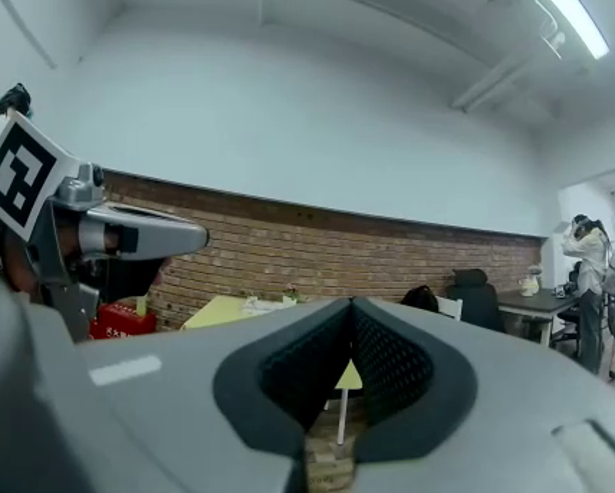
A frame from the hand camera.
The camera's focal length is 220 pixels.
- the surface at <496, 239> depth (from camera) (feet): 6.0
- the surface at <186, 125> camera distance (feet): 4.4
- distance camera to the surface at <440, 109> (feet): 5.3
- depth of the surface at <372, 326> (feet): 0.3
